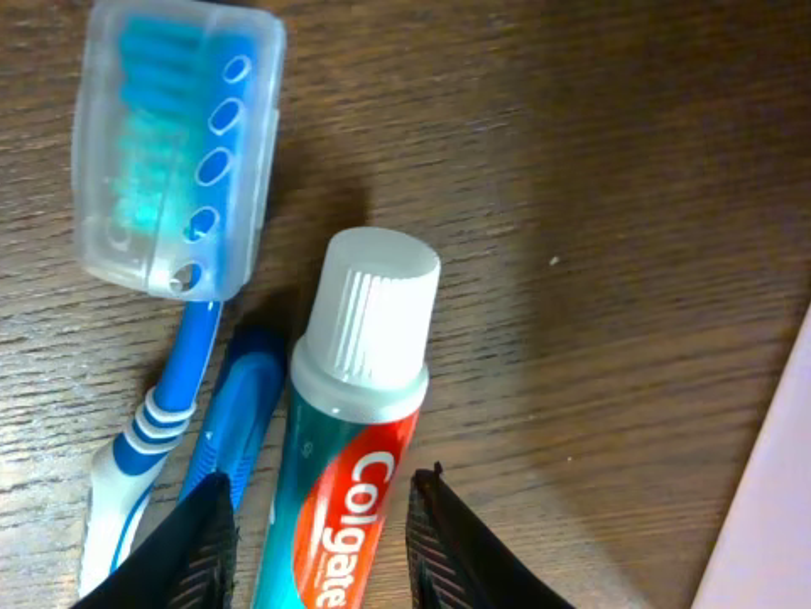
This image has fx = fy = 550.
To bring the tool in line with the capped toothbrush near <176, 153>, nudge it left.
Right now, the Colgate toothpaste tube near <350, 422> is 1 in from the gripper tips.
